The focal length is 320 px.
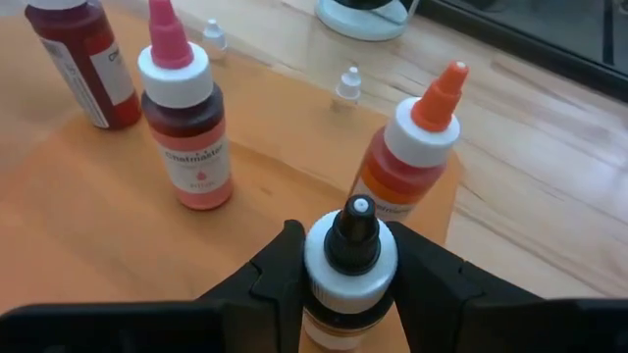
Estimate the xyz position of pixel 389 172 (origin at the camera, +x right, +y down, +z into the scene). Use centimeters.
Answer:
(3.1, -0.3, 13.5)

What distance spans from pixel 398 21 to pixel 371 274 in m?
0.329

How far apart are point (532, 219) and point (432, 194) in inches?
3.02

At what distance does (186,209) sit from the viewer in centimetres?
19.8

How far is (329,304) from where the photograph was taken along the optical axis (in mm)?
87

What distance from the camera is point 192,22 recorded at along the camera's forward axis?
311 millimetres

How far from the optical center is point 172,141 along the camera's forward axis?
137mm

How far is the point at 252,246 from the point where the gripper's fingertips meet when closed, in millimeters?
97

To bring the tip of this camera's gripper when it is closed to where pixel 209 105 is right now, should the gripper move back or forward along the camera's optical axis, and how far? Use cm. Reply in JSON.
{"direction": "forward", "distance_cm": 2.4}

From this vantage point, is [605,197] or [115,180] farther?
[605,197]

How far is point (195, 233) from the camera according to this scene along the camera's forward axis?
190 millimetres

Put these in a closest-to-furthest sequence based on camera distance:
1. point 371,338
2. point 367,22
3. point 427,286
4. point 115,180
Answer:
point 427,286
point 371,338
point 115,180
point 367,22

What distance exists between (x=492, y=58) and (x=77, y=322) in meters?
0.410

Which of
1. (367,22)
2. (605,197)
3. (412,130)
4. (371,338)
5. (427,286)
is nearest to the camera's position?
(427,286)

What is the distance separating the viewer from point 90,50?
0.172 meters

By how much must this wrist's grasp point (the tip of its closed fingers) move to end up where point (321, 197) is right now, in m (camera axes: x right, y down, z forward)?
(-0.006, -0.006, 0.107)

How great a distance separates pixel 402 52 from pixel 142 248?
0.296 metres

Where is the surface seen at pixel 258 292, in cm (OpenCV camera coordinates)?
(-1.1, 2.2, 6.1)

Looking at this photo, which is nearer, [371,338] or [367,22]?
[371,338]

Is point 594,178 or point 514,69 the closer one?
point 594,178

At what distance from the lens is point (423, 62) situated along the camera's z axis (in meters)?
0.324

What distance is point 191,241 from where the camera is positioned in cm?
18.7

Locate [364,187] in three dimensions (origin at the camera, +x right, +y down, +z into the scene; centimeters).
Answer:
(2.4, 0.4, 15.2)

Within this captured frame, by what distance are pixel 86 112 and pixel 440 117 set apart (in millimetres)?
217

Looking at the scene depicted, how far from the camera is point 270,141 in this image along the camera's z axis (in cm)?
23.8

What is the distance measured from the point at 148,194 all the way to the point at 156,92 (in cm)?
10.1

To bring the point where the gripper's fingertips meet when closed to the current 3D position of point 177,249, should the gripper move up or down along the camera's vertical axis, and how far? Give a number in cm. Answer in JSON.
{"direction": "down", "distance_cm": 2.2}
